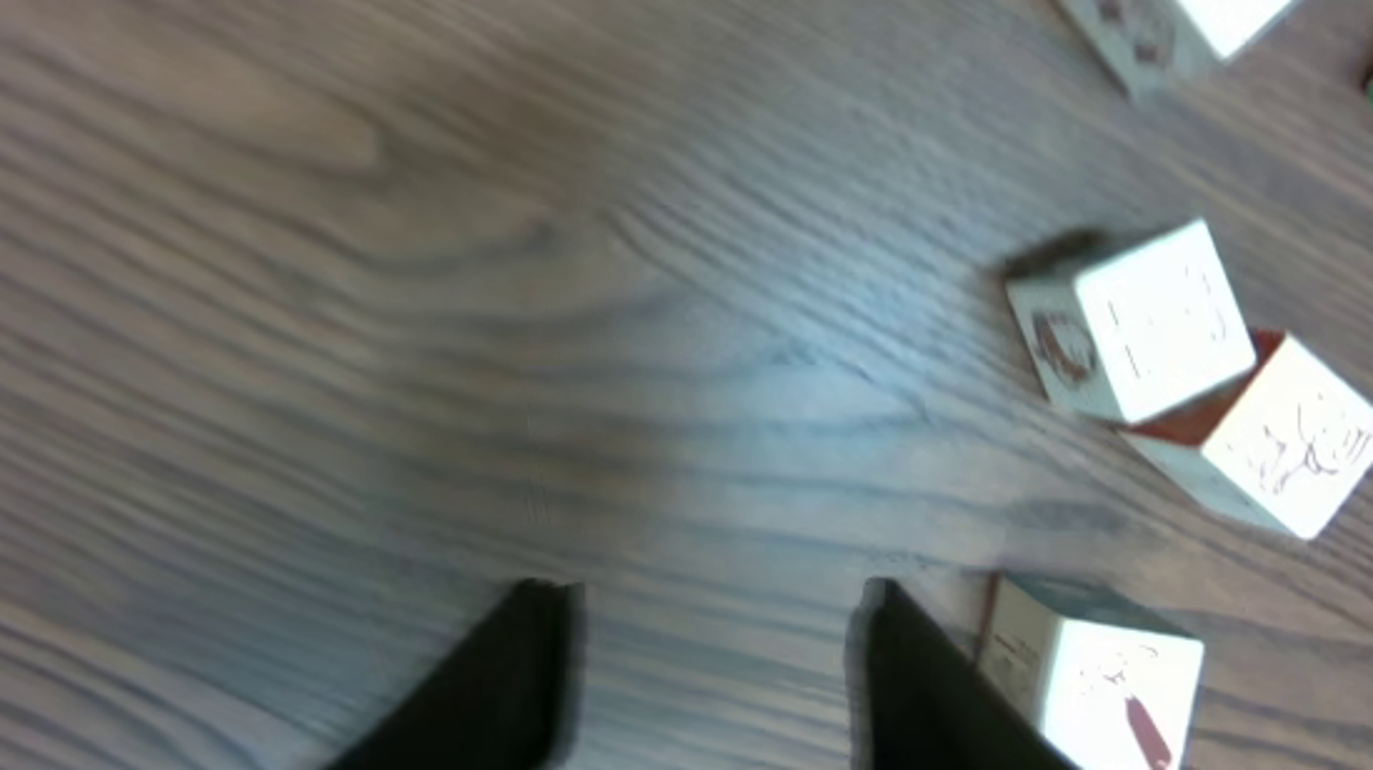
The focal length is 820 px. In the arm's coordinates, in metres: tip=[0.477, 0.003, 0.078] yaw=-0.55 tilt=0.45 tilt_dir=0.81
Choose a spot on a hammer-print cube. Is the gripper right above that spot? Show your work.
Hammer-print cube: pixel (1266, 448)
Spot straight below the gripper: (644, 485)
Offset right in the picture ≈ 0.121 m
Offset up in the picture ≈ 0.011 m
Picture right, in the arm's axes = (cos(yaw), sin(yaw)) = (cos(-0.55), sin(-0.55)) = (0.853, -0.523)
Picture up, in the arm's axes = (-sin(yaw), cos(yaw)) = (0.523, 0.853)
Move = offset right × picture right + offset up × picture up = 0.121 × (0.853, -0.523) + 0.011 × (0.523, 0.853) = (0.109, -0.054) m
Goal = tip + move = (0.477, 0.003) + (0.109, -0.054) = (0.586, -0.051) m
Length of the move = √(0.109² + (-0.054)²) = 0.122 m
Lined up (within 0.02 m)? 0.122 ≥ 0.02, so no
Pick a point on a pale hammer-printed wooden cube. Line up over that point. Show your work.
Pale hammer-printed wooden cube: pixel (1126, 313)
Spot straight below the gripper: (644, 485)
Offset right in the picture ≈ 0.091 m
Offset up in the picture ≈ 0.038 m
Picture right, in the arm's axes = (cos(yaw), sin(yaw)) = (cos(-0.55), sin(-0.55)) = (0.853, -0.523)
Picture up, in the arm's axes = (-sin(yaw), cos(yaw)) = (0.523, 0.853)
Move = offset right × picture right + offset up × picture up = 0.091 × (0.853, -0.523) + 0.038 × (0.523, 0.853) = (0.097, -0.015) m
Goal = tip + move = (0.477, 0.003) + (0.097, -0.015) = (0.574, -0.012) m
Length of the move = √(0.097² + (-0.015)²) = 0.098 m
Lined up before moving (within 0.02 m)? 0.098 ≥ 0.02, so no
